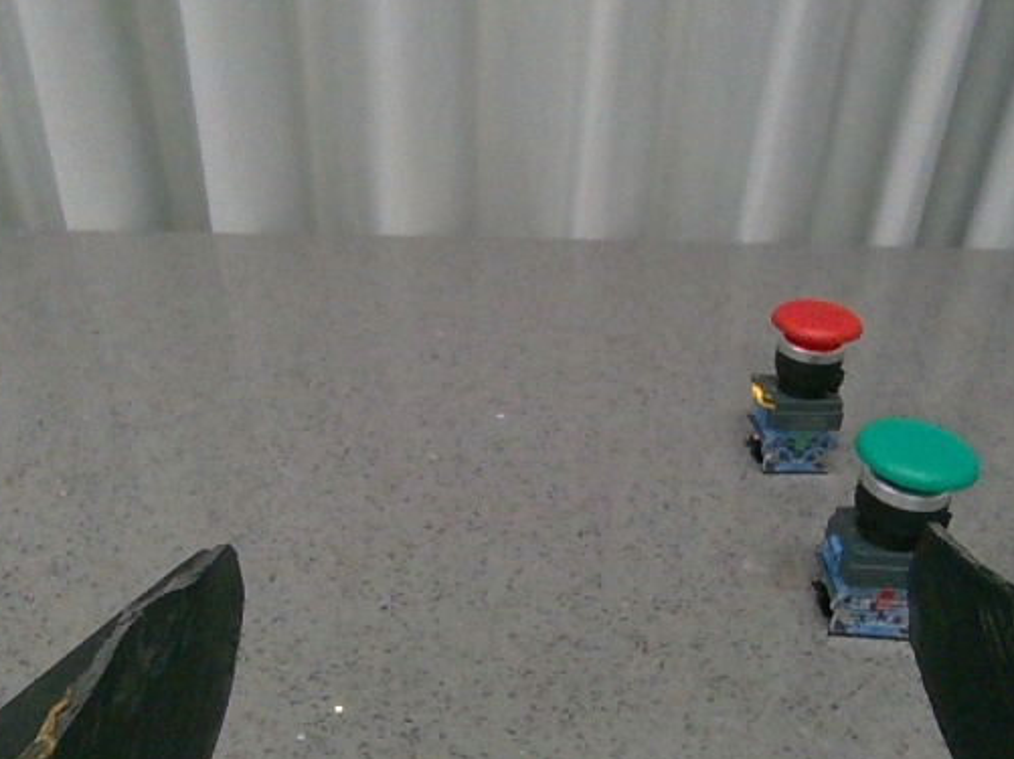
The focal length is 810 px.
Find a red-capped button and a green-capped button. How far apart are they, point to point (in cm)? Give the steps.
Red-capped button: at (822, 326), depth ≈ 34.6 cm
Green-capped button: at (921, 458), depth ≈ 26.1 cm
Difference in the image plane ≈ 5.0 cm
Depth difference = 34.6 - 26.1 = 8.5 cm
Total distance = √(difference in the image plane² + depth difference²) = √(5.0² + 8.5²) = 9.9 cm
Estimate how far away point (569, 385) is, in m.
0.45
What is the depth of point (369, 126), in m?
0.63
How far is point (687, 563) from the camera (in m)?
0.32
